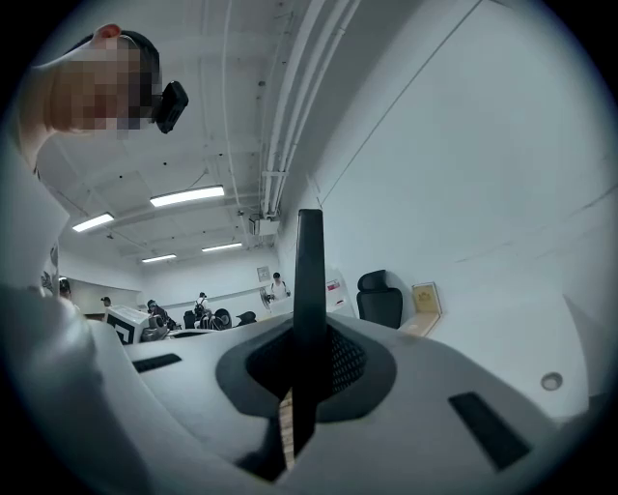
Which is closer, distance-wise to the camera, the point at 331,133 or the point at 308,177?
the point at 331,133

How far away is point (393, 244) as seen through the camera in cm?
103.9

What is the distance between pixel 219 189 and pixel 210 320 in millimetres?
1921

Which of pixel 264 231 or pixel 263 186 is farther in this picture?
pixel 264 231

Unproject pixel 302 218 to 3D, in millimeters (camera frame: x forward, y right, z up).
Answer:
(102, -5, 18)

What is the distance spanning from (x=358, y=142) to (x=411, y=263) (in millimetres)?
1107

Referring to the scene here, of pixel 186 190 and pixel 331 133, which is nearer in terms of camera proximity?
pixel 331 133

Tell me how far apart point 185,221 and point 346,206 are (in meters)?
4.430

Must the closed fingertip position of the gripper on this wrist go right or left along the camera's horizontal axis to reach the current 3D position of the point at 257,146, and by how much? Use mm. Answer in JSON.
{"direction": "left", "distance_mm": 945}

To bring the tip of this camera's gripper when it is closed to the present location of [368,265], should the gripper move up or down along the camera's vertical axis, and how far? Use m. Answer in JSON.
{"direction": "down", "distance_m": 0.151}

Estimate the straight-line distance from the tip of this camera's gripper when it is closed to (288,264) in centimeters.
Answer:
462.8

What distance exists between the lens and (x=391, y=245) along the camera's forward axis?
1.059 metres

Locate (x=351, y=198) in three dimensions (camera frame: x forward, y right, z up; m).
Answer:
(1.391, 0.416, 0.453)

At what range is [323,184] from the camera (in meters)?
1.821

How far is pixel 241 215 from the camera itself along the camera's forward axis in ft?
9.650

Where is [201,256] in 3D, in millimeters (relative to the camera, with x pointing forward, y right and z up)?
(5173, -4441, -509)

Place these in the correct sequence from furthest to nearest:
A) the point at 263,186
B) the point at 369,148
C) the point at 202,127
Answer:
the point at 263,186
the point at 202,127
the point at 369,148

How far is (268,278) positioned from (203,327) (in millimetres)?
4320

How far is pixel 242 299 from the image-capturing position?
539.7cm

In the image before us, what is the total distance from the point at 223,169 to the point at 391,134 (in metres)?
3.006

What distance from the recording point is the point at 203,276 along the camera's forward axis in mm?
5033

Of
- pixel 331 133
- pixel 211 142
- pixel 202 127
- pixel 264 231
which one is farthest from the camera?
pixel 264 231

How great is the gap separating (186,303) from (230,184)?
16.679ft

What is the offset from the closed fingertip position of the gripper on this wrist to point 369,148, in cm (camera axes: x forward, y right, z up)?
(93.7, 50.0, 85.0)

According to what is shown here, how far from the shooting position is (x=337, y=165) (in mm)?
1488

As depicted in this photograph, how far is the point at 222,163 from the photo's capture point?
2.415 metres

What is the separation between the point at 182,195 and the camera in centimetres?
178.9
